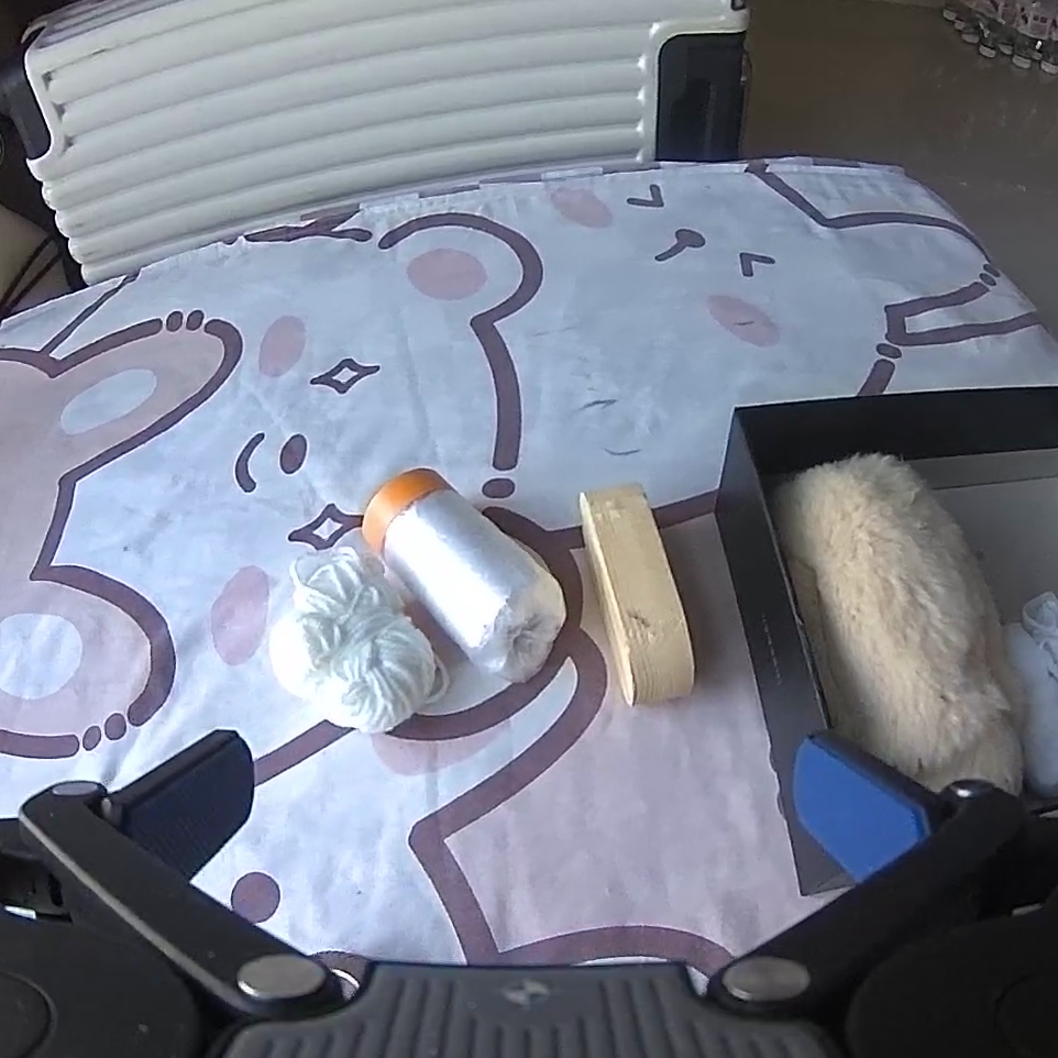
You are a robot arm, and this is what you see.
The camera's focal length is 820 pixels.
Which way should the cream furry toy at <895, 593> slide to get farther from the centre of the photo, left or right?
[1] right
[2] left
1
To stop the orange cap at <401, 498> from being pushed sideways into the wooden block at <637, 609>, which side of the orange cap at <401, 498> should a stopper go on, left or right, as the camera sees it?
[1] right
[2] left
1
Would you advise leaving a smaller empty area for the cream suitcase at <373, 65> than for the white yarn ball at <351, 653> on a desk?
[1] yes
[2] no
2
